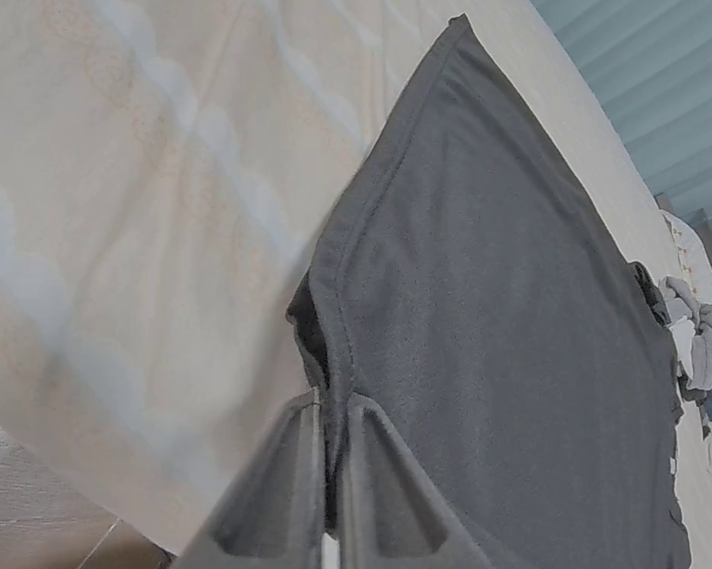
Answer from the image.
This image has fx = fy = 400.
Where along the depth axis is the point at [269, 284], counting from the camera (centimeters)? From the lens, the point at [269, 284] is about 13.0 centimeters away.
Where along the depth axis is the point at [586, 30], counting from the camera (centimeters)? From the lens, the point at [586, 30] is about 120.3 centimeters away.
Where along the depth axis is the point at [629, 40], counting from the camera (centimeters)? From the lens, the point at [629, 40] is about 115.8 centimeters away.
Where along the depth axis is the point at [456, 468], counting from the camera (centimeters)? From the lens, the point at [456, 468] is about 15.7 centimeters away.
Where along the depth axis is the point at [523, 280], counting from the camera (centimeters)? From the lens, the point at [523, 280] is about 24.2 centimeters away.
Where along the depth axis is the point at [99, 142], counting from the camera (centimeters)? From the lens, the point at [99, 142] is about 9.9 centimeters away.
